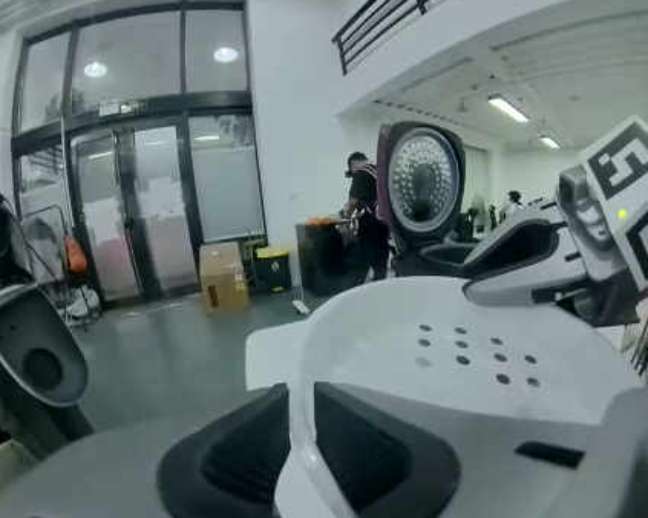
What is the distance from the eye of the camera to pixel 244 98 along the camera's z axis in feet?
8.831

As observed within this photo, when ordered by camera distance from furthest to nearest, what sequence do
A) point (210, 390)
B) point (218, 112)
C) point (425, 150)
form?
point (218, 112)
point (210, 390)
point (425, 150)

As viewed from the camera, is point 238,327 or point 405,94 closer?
point 238,327

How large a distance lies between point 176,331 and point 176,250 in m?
1.231

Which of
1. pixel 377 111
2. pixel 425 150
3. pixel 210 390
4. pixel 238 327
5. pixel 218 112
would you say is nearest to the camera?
pixel 425 150

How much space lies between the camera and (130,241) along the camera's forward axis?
240.8cm

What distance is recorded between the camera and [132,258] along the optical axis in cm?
245.0

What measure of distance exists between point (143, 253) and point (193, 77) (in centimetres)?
249.4

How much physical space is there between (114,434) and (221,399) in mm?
748

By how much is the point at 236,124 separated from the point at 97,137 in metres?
1.878

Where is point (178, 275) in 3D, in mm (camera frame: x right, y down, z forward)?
(-1984, 214, 2788)

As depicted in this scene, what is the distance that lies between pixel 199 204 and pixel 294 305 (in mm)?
1861

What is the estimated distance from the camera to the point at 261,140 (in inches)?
108.84

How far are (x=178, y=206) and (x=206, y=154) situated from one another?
0.789m

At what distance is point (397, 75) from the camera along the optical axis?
204.1cm

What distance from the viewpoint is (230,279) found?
229.0 centimetres

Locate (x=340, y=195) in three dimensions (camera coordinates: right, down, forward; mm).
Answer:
(256, -936, 3351)

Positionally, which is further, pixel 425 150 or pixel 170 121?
pixel 170 121

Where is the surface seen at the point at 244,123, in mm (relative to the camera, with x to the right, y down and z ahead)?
(-1061, -1893, 2819)

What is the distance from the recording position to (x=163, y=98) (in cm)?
221.3

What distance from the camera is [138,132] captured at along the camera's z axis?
2199 millimetres

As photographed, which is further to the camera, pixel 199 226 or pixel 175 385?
pixel 199 226

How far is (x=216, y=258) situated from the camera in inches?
98.83
